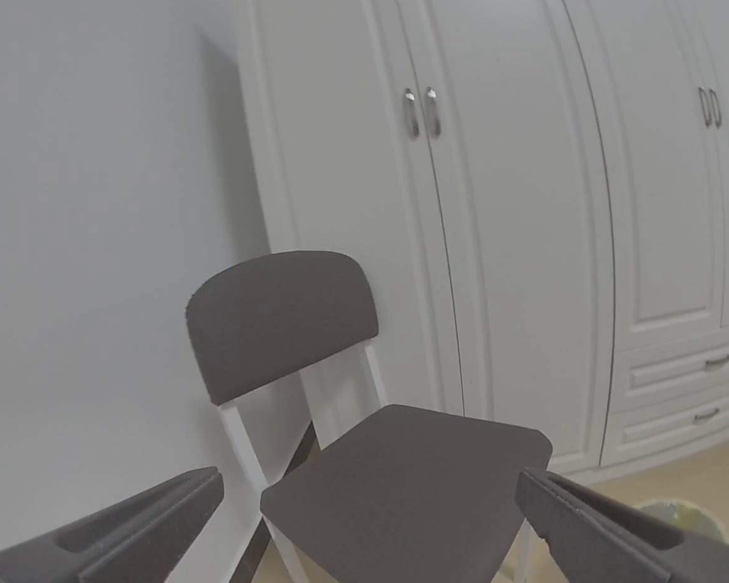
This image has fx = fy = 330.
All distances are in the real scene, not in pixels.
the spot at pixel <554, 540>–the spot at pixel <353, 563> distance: 369 millimeters
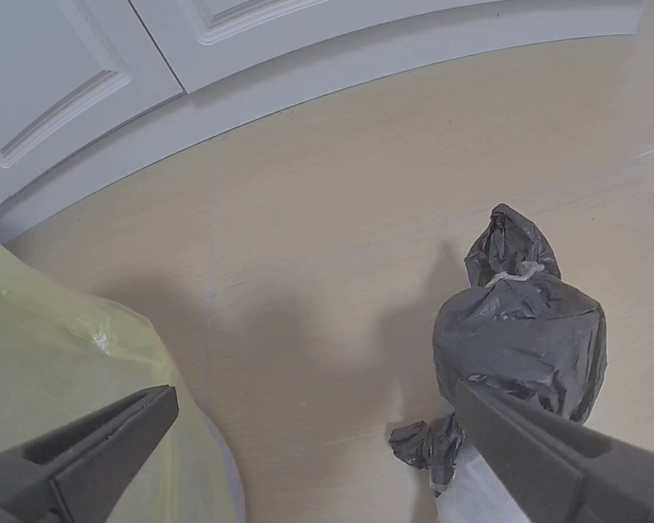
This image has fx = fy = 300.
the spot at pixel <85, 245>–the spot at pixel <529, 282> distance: 507 millimeters
